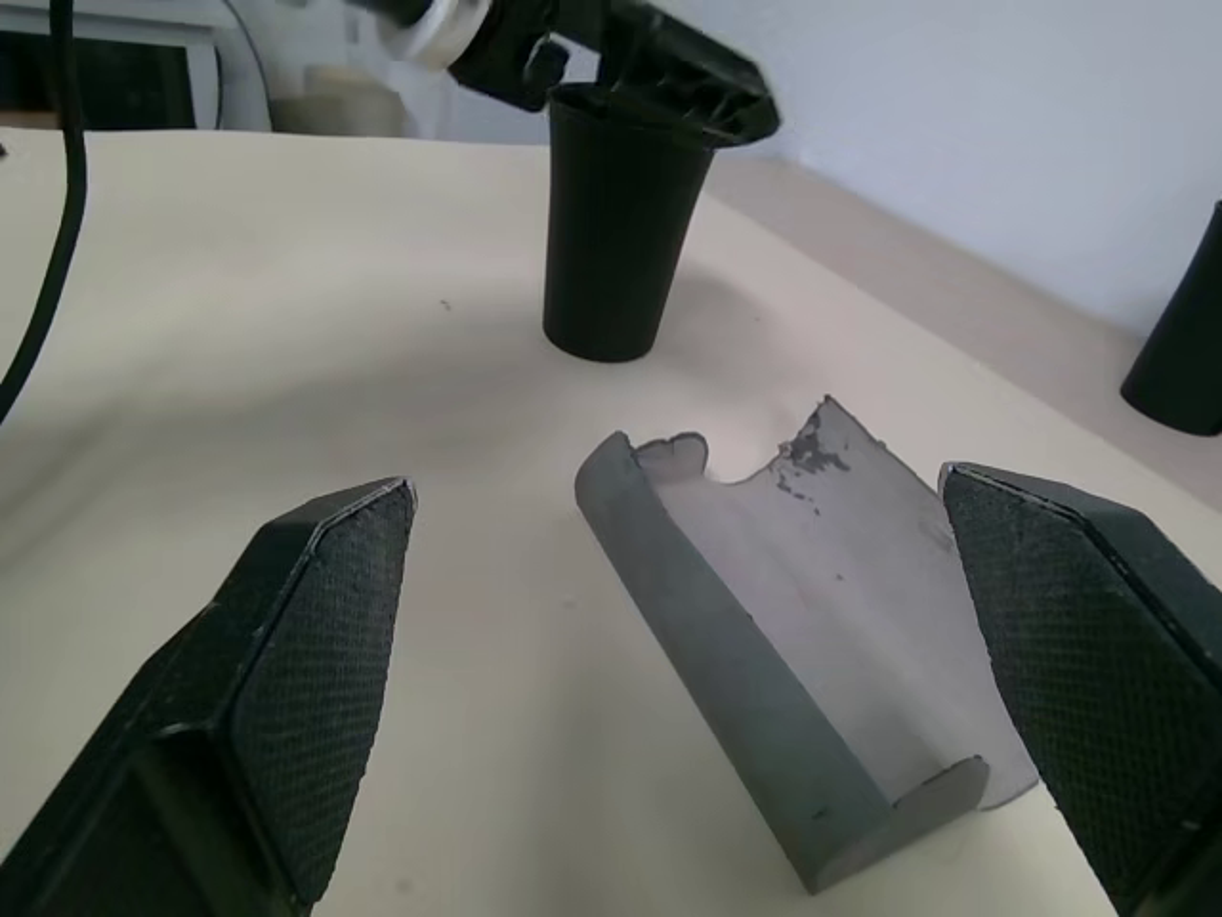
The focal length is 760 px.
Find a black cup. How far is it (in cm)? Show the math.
Position in the image: (596, 249)
Edges: (551, 222), (688, 226)
Size in the image = sqrt((688 - 551)^2 + (226 - 222)^2) = 137 px
Physical size ≈ 6.3 cm
Distance from the camera = focal length * physical size / size in the image = 760 * 6.3 / 137 = 34.9 cm
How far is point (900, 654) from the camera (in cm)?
23.9
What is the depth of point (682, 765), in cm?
19.5
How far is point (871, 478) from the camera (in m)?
0.292
